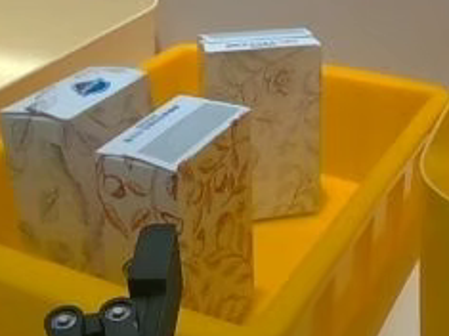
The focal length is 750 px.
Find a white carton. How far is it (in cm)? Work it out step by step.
Location: (260, 69)
Opposite edges: (259, 30), (267, 217)
Size in pixels = √((267 - 259)² + (217 - 30)²) = 187 px
Real size ≈ 10.3 cm
Distance from the camera = focal length · real size / size in pixels = 750 · 10.3 / 187 = 41.3 cm
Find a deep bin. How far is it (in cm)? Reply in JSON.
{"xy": [333, 268], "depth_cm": 26.7}
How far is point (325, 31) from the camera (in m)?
0.534
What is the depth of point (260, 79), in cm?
38.5
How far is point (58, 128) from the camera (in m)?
0.295
